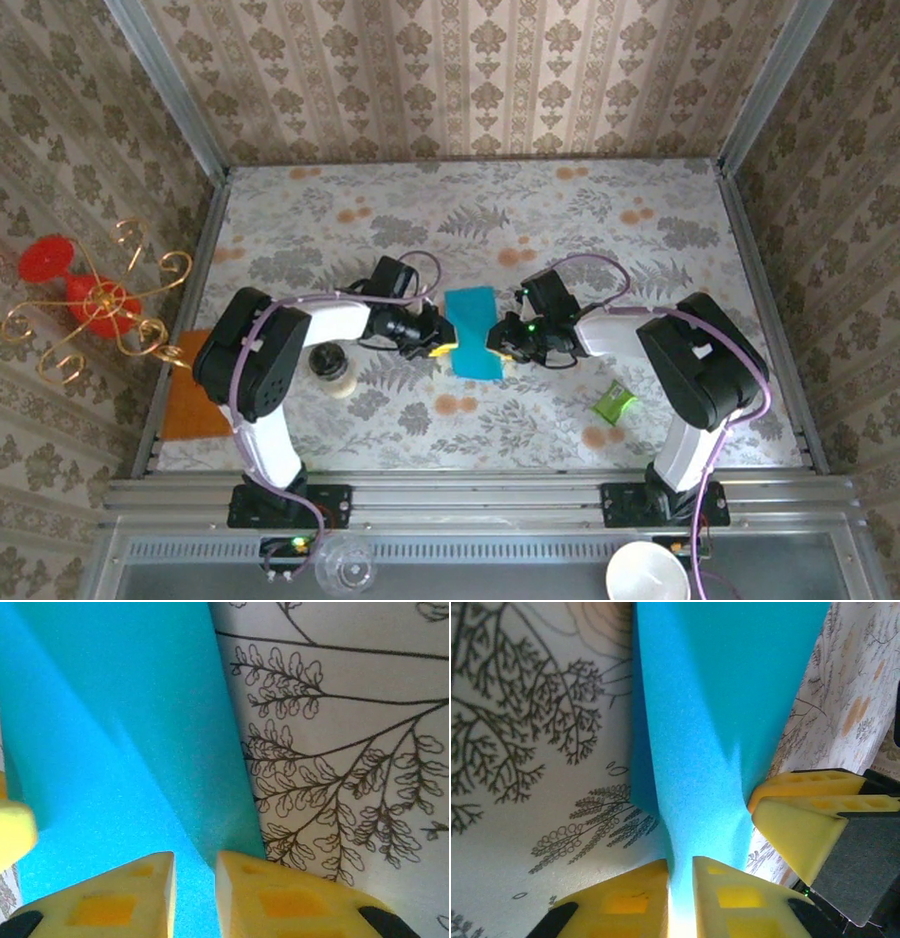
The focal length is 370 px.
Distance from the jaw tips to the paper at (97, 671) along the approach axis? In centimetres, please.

Counting only the direction the gripper points, the paper at (97, 671) is ahead of the jaw tips by 2.6 cm.

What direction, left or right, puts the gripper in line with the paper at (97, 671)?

Measured against the claw, the paper at (97, 671) lies left.

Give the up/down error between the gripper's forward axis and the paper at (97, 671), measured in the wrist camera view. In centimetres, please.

To bring the jaws onto the paper at (97, 671) vertically in the wrist view, the gripper should travel 4.4 cm up.

